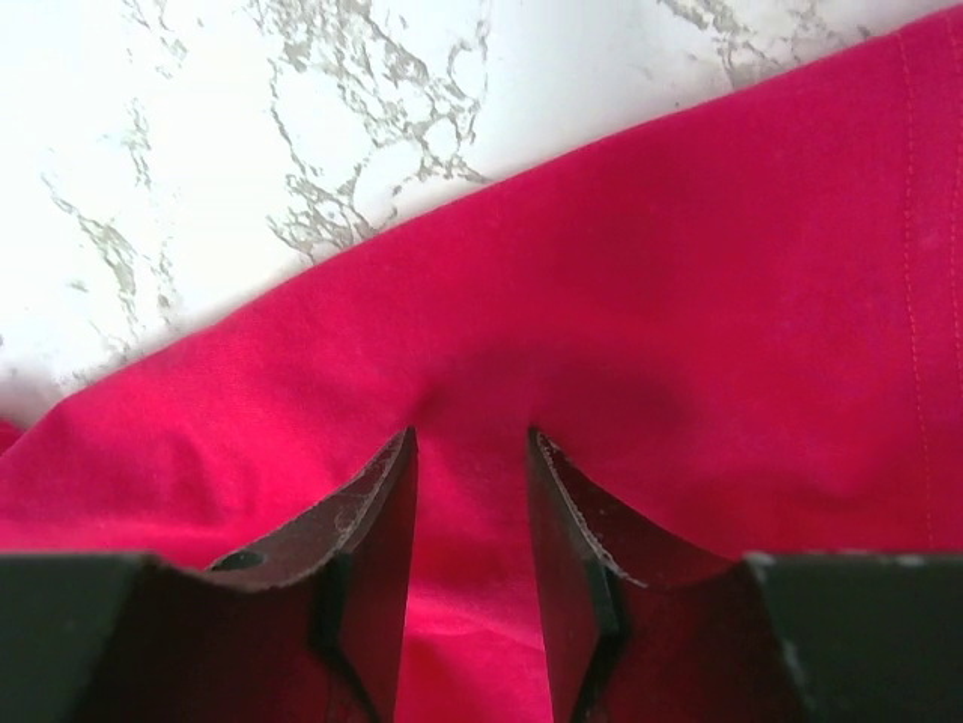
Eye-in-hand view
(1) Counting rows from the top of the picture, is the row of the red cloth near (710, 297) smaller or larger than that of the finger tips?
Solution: The row number is smaller for the red cloth near (710, 297).
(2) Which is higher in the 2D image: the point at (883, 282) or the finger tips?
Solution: The point at (883, 282) is higher in the 2D image.
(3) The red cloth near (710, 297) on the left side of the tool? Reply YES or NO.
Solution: NO
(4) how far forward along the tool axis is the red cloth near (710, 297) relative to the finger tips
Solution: That'd be 1.3 centimeters.
